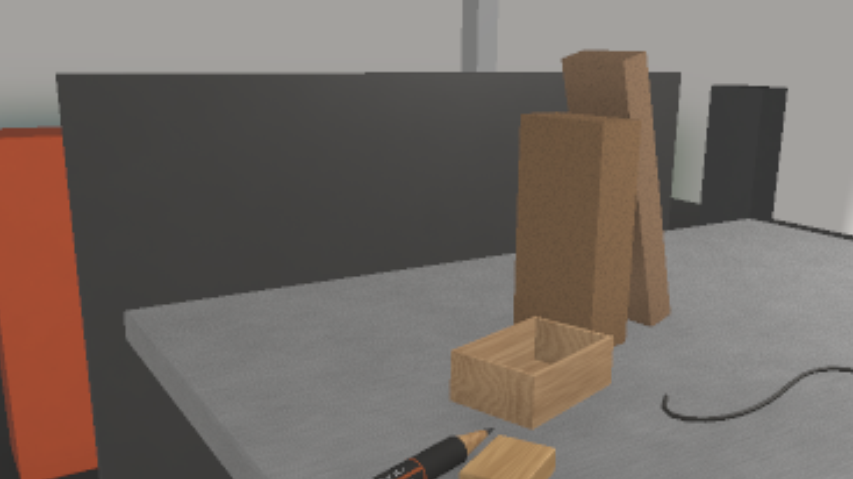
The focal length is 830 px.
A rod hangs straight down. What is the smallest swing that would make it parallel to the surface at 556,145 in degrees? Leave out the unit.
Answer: 0
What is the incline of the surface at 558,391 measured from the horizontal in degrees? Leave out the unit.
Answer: 90
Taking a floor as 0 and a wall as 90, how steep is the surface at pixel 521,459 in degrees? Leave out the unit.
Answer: 0
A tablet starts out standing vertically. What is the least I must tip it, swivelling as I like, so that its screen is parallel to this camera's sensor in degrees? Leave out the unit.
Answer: 13
